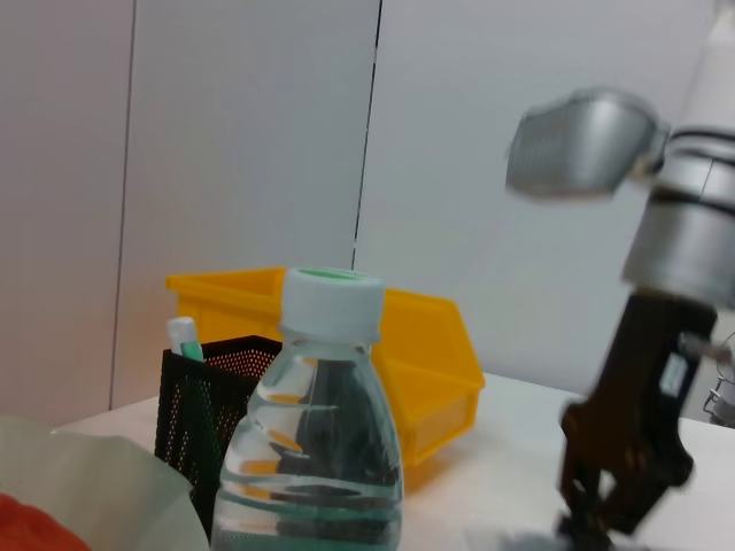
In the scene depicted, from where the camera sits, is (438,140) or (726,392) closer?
(438,140)

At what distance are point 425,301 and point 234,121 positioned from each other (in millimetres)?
260

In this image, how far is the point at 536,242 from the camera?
2.745 feet

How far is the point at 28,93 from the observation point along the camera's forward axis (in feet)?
1.563

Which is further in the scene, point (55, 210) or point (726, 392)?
point (726, 392)

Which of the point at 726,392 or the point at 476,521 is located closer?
the point at 476,521

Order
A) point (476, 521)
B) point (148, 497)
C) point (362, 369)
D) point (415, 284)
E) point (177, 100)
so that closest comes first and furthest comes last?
point (362, 369), point (148, 497), point (476, 521), point (177, 100), point (415, 284)

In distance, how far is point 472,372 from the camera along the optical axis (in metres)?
0.564

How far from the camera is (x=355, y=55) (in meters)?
0.855

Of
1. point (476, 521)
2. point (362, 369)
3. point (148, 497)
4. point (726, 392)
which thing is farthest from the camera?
point (726, 392)

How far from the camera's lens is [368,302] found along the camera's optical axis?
213 mm

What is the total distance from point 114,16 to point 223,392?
334mm

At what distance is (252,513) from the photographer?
20.8 centimetres

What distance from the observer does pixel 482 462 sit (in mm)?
564

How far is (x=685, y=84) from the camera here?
75.9 centimetres

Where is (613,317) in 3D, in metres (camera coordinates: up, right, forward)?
(-0.044, 0.292, 0.808)

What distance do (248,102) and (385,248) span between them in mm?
302

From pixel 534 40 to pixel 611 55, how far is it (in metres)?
0.088

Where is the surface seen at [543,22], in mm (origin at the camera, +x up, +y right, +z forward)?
(296, 212, 813)

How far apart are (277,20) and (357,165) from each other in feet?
0.787

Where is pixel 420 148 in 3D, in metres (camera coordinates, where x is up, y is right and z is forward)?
(0.165, 0.077, 0.885)

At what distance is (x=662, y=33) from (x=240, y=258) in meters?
0.513

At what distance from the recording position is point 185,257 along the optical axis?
63.6 cm
